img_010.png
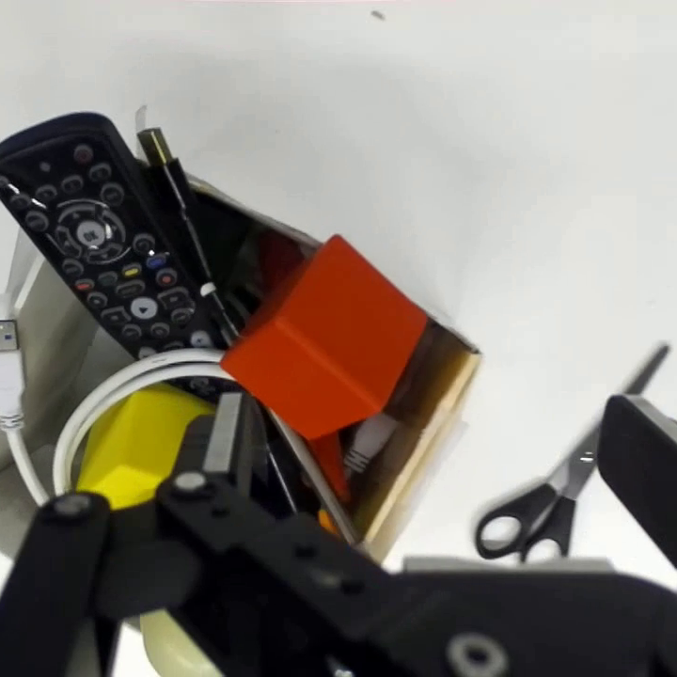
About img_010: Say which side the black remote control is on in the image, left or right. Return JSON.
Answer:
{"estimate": "left"}
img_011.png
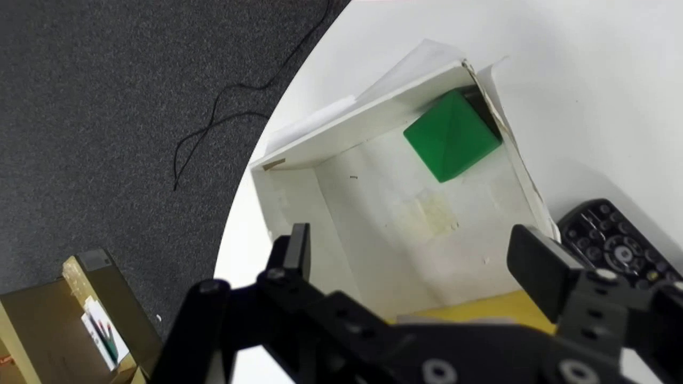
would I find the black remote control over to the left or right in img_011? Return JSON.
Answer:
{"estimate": "right"}
